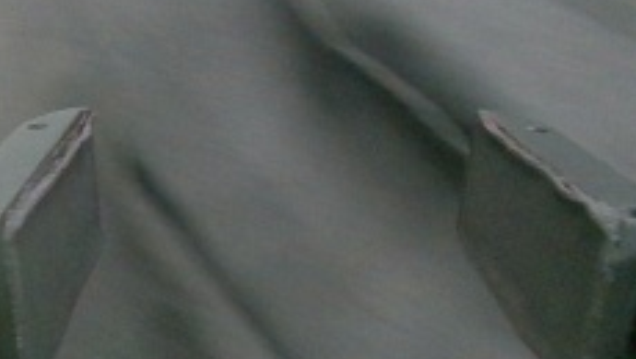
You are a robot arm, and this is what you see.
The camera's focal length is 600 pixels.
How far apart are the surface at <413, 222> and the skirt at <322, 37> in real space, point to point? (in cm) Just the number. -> 8
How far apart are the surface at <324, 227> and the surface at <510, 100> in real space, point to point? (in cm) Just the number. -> 8
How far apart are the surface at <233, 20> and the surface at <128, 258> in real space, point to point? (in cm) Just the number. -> 10
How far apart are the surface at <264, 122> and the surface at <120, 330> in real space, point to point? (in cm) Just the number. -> 8
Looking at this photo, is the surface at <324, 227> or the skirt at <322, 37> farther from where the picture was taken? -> skirt at <322, 37>
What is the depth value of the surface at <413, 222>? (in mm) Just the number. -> 201
